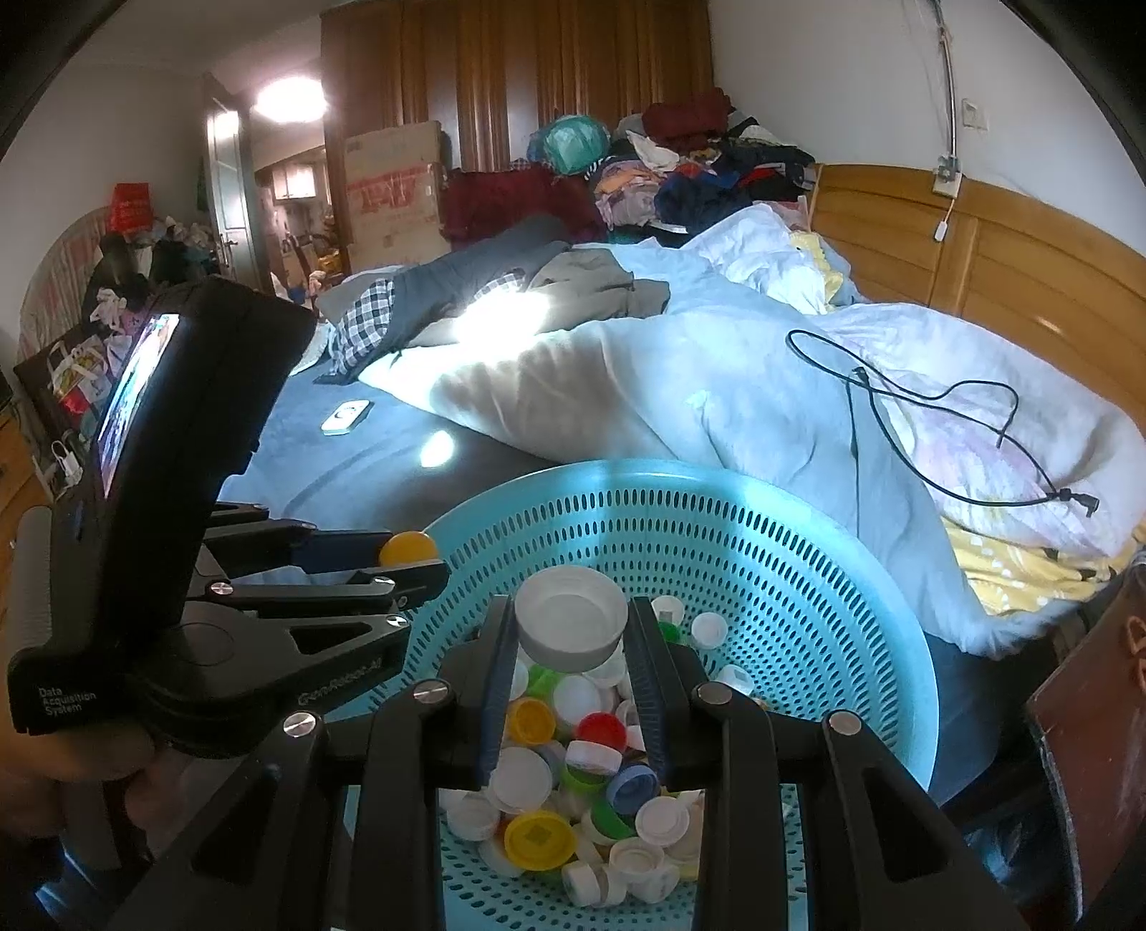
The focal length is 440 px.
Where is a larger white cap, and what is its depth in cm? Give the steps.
Pixel: (571, 624)
Opposite edges: (514, 611), (625, 626)
Size in the image = sqrt((625 - 514)^2 + (626 - 611)^2) = 112 px
Real size: about 2.9 cm
Distance = focal length * real size / size in the image = 440 * 2.9 / 112 = 11.4 cm
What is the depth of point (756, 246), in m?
1.011
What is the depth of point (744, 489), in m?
0.316
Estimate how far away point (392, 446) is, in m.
0.599
